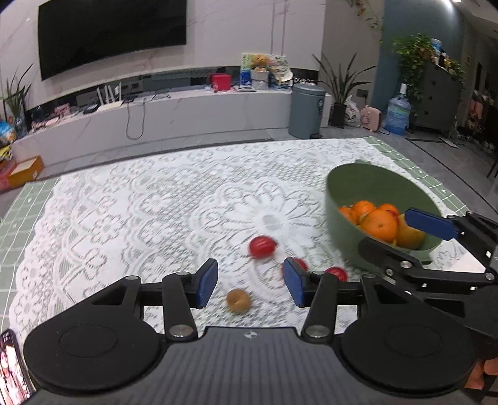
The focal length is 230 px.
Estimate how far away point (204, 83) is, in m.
1.699
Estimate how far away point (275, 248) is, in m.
0.300
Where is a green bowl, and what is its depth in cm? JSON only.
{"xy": [351, 183], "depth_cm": 36.9}
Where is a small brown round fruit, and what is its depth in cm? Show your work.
Pixel: (237, 298)
Endpoints: (232, 289), (244, 312)
Apparent size = sqrt((244 - 232)^2 + (312 - 289)^2) = 26 px
Real size: about 2.8 cm
Distance = focal length * real size / apparent size = 230 * 2.8 / 26 = 24.8 cm
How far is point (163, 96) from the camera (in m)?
1.499
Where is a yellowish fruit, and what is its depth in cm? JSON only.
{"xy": [410, 238], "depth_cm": 27.1}
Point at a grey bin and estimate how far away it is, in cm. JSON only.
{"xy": [307, 100], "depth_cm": 150.9}
